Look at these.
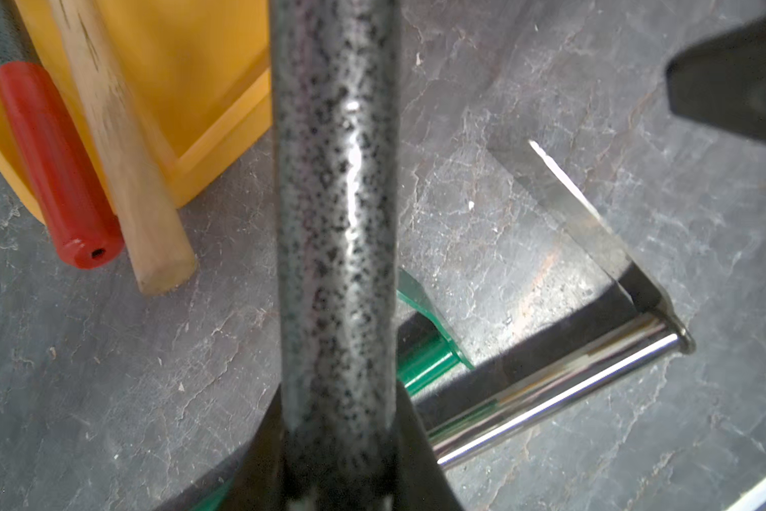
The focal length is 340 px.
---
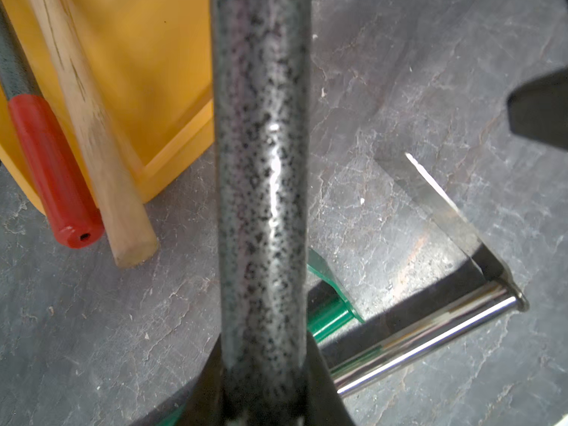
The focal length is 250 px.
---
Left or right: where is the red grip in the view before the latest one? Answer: left
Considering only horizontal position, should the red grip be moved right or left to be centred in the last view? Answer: right
